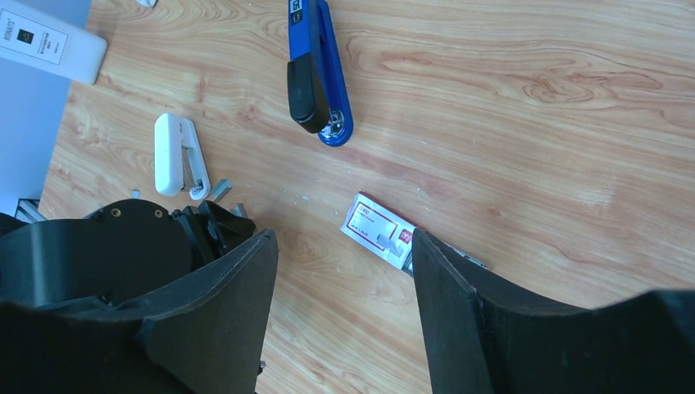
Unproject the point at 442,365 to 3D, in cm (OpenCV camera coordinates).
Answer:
(2.8, 4.8, 9.9)

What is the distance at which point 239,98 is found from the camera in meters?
0.407

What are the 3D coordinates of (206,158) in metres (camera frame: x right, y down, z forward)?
(-0.167, -0.044, 0.426)

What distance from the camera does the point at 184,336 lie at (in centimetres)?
6.6

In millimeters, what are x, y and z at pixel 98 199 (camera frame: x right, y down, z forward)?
(-370, 7, 526)

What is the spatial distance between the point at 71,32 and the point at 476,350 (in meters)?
0.651

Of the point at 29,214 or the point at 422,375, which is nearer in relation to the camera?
the point at 422,375

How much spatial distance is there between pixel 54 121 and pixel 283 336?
0.613 meters

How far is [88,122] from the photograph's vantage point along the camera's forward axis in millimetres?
555

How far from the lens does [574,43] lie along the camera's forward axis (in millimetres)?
256

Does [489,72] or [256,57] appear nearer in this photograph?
[489,72]

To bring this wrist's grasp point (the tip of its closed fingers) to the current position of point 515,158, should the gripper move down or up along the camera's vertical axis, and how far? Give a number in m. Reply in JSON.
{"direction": "up", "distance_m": 0.046}

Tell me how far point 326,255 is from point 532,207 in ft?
0.600

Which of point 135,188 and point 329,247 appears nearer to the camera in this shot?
point 329,247

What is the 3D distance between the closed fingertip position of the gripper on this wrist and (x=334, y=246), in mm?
190

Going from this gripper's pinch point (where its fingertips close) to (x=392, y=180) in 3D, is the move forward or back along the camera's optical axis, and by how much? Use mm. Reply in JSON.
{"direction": "forward", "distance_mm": 165}

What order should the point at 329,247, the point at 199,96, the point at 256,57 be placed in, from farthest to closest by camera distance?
the point at 199,96 > the point at 256,57 > the point at 329,247

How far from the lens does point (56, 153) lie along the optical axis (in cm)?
59.4

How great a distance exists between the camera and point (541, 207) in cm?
25.9

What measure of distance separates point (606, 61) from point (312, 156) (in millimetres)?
250

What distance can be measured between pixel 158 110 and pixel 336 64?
279 millimetres

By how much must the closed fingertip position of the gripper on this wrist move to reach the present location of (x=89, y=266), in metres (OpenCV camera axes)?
(-0.120, 0.017, 0.024)

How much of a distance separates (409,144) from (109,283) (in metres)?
0.238

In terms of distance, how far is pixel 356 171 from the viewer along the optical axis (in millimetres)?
332

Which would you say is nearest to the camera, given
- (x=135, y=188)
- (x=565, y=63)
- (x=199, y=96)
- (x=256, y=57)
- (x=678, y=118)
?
(x=678, y=118)

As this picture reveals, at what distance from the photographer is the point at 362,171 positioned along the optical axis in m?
0.329

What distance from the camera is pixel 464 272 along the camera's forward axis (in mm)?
94
